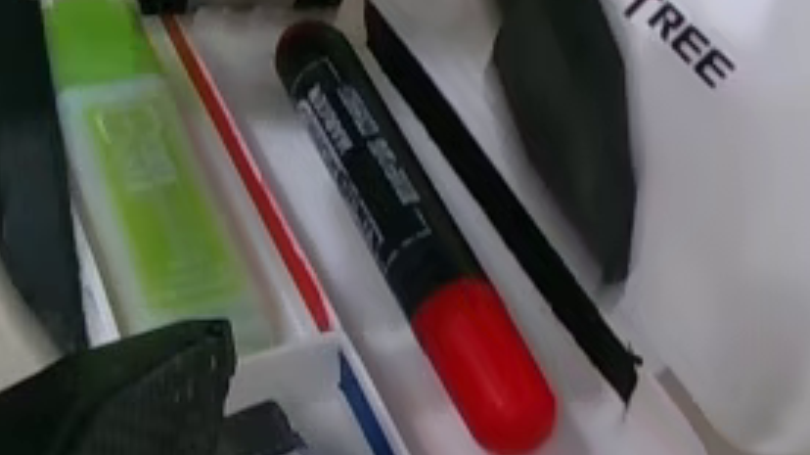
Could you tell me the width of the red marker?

That'd be about 1.6 cm.

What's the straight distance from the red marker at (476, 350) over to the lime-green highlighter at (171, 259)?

I get 5.7 cm.

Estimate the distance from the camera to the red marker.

About 20.9 cm.

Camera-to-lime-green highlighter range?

Looks like 20.8 cm.

